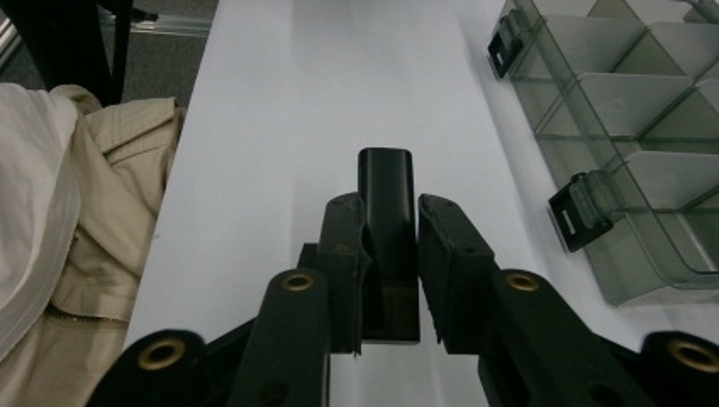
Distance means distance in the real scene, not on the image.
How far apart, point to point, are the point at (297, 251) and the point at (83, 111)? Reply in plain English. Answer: Somewhere around 27.0 cm.
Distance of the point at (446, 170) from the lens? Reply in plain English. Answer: About 18.7 cm.
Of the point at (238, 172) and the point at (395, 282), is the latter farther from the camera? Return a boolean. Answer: False
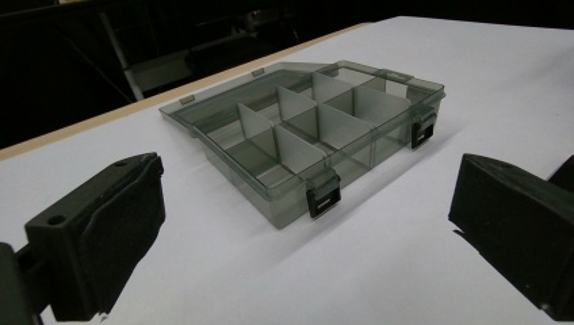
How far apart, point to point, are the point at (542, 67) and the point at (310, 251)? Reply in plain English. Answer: Somewhere around 39.4 cm.
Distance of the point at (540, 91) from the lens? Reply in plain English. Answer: About 31.9 cm.
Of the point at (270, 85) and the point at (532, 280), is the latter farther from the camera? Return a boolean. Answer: False
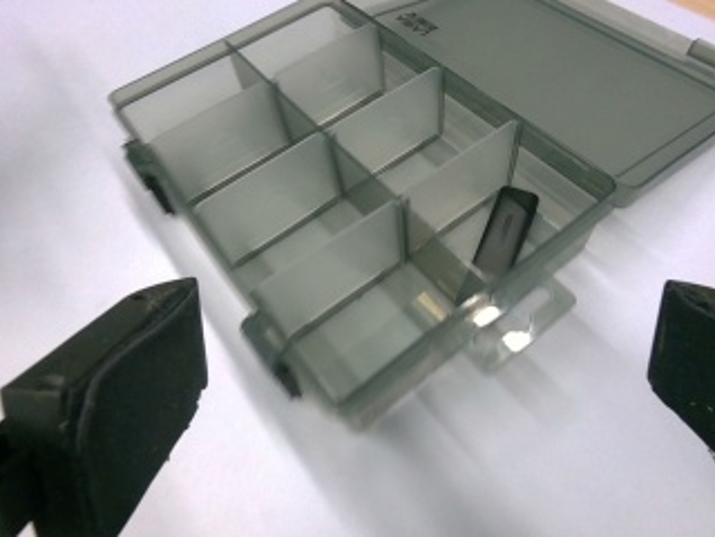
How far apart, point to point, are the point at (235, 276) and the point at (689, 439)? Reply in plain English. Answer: Somewhere around 16.8 cm.
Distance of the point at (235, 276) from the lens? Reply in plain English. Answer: About 17.4 cm.
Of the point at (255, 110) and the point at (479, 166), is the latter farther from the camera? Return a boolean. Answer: False
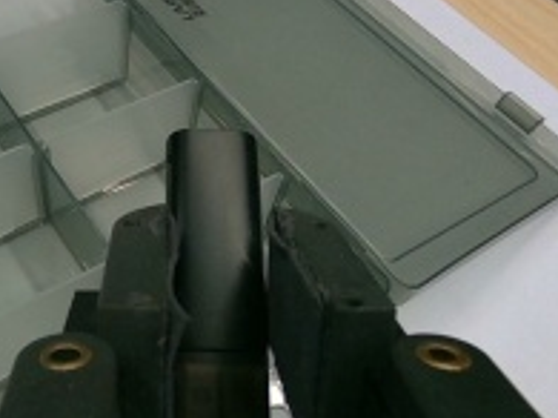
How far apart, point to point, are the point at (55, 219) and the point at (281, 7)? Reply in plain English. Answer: Somewhere around 16.7 cm.
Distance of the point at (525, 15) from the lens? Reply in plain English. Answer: About 38.6 cm.
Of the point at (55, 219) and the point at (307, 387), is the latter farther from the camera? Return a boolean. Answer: False
